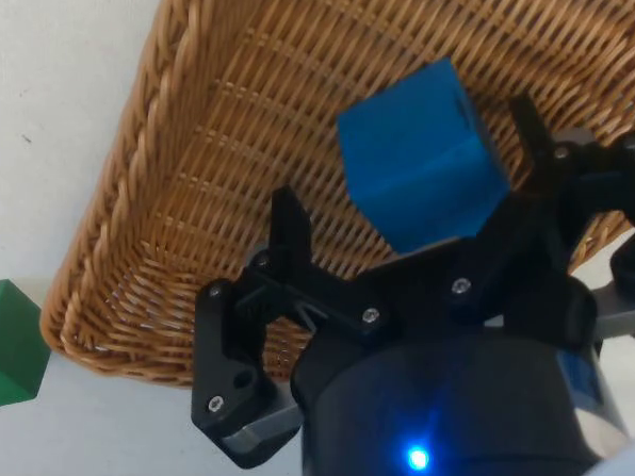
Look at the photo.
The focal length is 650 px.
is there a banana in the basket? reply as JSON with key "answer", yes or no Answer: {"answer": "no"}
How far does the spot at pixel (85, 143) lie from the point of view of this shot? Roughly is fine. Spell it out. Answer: Two hundred ninety-nine millimetres
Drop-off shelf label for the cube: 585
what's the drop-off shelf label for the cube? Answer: Shelf label 585
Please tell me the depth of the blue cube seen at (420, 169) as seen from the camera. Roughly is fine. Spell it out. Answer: Two hundred twenty-three millimetres
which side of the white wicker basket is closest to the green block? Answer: The wicker basket is brown, not white, and its left side is closest to the green block.
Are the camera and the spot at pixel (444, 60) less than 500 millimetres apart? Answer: Yep
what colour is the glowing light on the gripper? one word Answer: Blue
